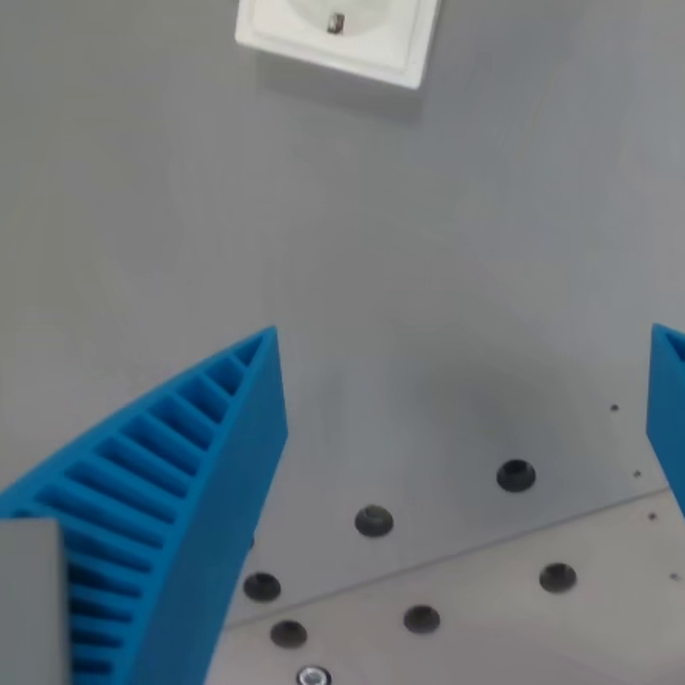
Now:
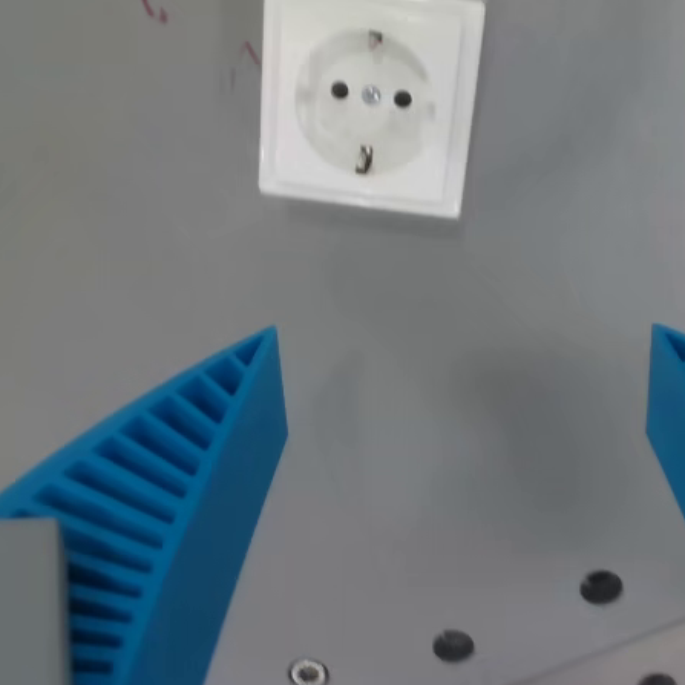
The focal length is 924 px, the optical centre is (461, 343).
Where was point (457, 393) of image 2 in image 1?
[400, 275]
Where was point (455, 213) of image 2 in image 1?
[418, 83]
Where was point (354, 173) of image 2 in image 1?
[326, 33]
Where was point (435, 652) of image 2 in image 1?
[356, 527]
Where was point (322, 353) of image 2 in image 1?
[277, 223]
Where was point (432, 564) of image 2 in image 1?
[361, 441]
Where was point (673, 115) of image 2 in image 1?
[622, 27]
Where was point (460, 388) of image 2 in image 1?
[403, 271]
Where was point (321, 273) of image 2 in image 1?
[282, 144]
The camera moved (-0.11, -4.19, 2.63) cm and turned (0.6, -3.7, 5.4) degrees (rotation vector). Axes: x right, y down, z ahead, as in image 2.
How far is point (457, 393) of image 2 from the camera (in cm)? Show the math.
In image 1: (400, 275)
Lens distortion: small
Corrected for the turn = (400, 275) rotated by (-0.6, 3.7, -5.4) degrees = (454, 288)
Shift in y = 288 - 393 = -105 px
Pixels from centre = 288 - 343 = -55 px
Depth = (focal length · move down - pixels from centre · move ahead) / shift = (924 · (-4.19) - (-55) · 2.63) / (-105) = (-3871.56 - (-144.65)) / (-105) = -3726.91 / (-105) = 35.5 cm
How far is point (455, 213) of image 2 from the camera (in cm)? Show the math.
In image 1: (418, 83)
Lens distortion: small
Corrected for the turn = (418, 83) rotated by (-0.6, 3.7, -5.4) degrees = (454, 96)
Shift in y = 96 - 213 = -117 px
Pixels from centre = 96 - 343 = -247 px
Depth = (focal length · move down - pixels from centre · move ahead) / shift = (924 · (-4.19) - (-247) · 2.63) / (-117) = (-3871.56 - (-649.61)) / (-117) = -3221.95 / (-117) = 27.5 cm
